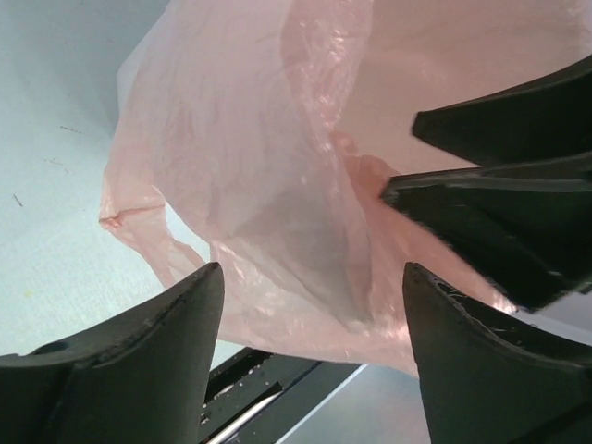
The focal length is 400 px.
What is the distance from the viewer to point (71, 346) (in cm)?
7.6

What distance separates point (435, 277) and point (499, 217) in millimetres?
52

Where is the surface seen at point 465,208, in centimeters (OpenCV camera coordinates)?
(6.9, -0.5, 15.8)

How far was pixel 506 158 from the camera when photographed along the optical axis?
20.5 centimetres

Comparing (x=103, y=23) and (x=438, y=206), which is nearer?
(x=438, y=206)

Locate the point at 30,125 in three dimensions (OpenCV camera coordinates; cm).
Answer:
(-20.0, -7.3, 30.8)

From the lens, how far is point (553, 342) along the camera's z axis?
0.238 feet

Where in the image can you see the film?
(275, 166)

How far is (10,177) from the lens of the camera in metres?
0.31

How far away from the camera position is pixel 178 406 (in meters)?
0.10

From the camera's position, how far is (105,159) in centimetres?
34.5

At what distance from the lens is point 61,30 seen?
12.22 inches

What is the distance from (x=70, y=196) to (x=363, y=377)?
0.47m

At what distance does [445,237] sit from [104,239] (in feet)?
0.97

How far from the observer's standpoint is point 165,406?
9.3cm

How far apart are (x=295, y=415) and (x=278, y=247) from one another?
468mm

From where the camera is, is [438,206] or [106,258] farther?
[106,258]

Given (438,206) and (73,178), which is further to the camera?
(73,178)
